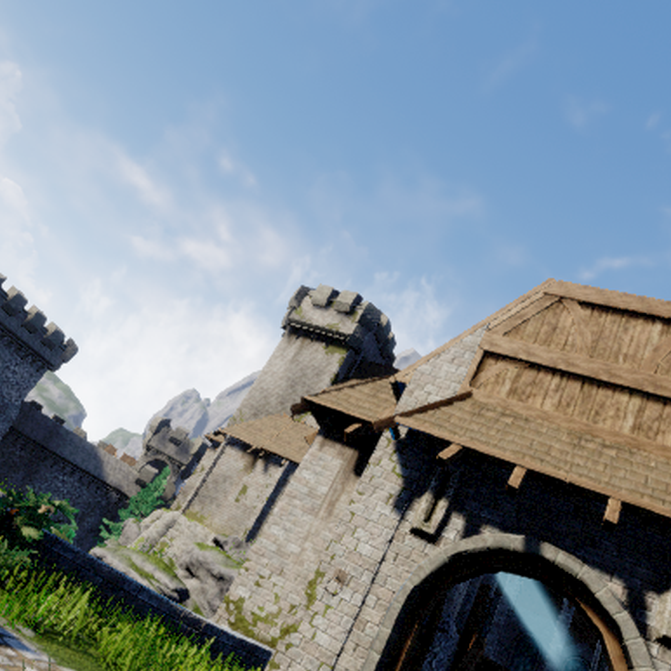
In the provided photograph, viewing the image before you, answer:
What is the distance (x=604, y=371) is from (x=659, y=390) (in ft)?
2.92

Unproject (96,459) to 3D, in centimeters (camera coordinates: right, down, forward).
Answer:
(-2420, 1272, 5527)

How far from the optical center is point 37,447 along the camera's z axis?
54328mm

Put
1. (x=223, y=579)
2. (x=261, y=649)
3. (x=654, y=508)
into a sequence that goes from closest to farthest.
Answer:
(x=654, y=508) → (x=261, y=649) → (x=223, y=579)

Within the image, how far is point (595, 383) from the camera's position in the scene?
9.78 m

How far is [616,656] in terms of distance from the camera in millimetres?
7364

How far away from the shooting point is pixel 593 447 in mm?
8846

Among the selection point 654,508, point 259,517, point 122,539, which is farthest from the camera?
point 122,539

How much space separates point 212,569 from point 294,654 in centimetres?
962

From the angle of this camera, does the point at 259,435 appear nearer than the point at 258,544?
No

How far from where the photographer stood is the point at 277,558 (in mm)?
12316

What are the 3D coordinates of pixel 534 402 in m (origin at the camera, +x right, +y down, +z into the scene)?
(3.52, 1.21, 9.85)

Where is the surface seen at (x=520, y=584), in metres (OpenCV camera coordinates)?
(11.70, 15.87, 34.54)

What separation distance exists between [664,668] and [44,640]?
299 inches

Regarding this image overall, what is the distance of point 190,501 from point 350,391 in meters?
23.5

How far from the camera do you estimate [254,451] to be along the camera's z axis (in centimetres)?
3515

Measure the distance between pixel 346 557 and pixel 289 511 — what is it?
4.21 metres

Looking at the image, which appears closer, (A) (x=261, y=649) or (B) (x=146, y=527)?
(A) (x=261, y=649)

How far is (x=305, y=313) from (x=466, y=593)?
2830cm

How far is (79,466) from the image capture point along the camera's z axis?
179 ft

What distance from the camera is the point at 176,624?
8.69 meters

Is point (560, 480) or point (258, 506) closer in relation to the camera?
point (560, 480)

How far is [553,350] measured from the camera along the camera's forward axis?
10268mm
